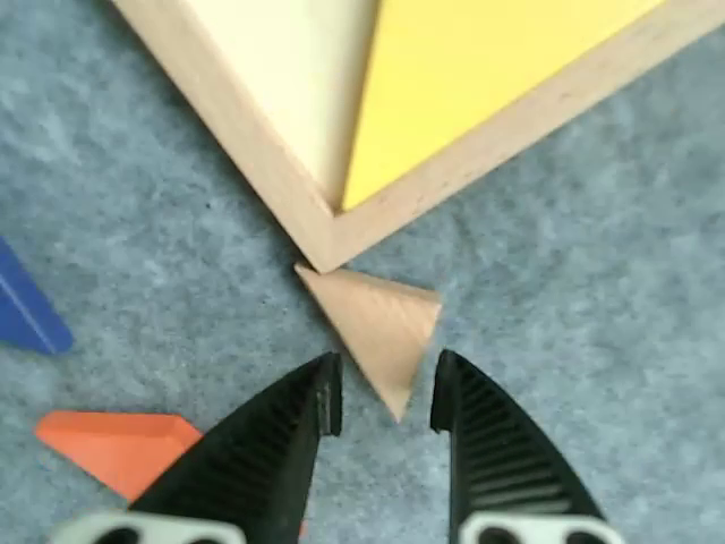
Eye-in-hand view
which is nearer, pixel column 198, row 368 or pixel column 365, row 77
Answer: pixel column 365, row 77
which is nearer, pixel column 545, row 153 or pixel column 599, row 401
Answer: pixel column 545, row 153
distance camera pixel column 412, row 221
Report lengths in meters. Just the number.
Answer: 0.118
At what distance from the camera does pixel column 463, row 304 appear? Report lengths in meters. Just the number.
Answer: 0.126
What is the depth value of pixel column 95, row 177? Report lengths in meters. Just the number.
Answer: 0.112
